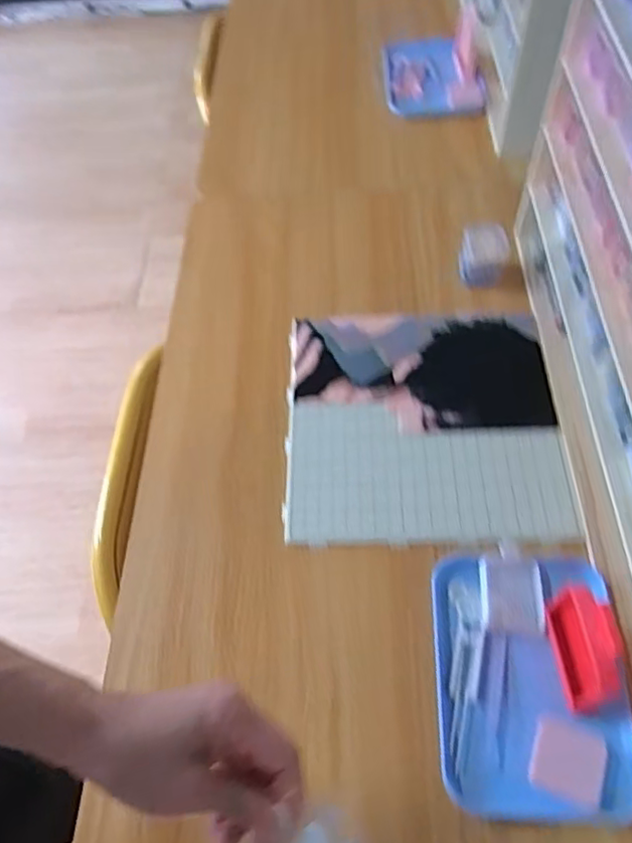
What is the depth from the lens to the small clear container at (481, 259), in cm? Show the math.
Opposite edges: (484, 223), (484, 287)
Real size across the view ≈ 7.7 cm
Size in pixels = 287 - 223 = 64 px
Focal length ≈ 620 px
Depth = focal length · real size / size in pixels = 620 · 7.7 / 64 = 74.6 cm
